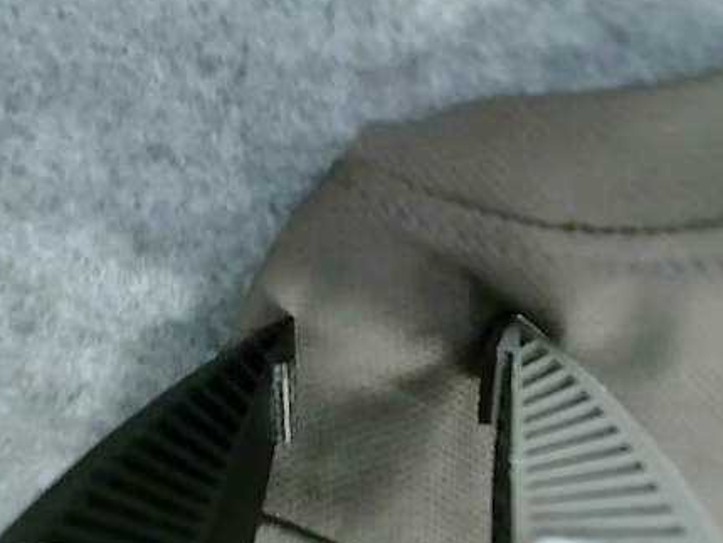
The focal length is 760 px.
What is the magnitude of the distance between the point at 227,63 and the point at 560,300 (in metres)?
0.063

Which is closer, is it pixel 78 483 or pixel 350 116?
pixel 78 483

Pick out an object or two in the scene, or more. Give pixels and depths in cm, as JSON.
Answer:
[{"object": "cloth", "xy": [554, 264], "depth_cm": 11.7}]

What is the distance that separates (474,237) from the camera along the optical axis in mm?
117

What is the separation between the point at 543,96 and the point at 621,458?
0.054 meters

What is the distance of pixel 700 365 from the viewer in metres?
0.127

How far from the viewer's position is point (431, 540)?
0.474 feet

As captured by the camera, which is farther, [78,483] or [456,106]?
[456,106]

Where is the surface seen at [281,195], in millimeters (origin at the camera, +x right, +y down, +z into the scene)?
(-13, -12, 123)

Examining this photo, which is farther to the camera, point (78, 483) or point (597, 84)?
point (597, 84)

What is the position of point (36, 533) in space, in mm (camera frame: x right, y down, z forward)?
(-34, 28, 81)

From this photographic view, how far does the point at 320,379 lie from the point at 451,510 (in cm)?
3.5

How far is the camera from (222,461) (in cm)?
9.7

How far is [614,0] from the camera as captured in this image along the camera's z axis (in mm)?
113

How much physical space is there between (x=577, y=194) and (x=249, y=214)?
0.170ft

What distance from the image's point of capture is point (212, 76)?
0.379ft

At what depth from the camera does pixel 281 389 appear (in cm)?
12.0

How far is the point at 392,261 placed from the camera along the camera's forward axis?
0.122 meters
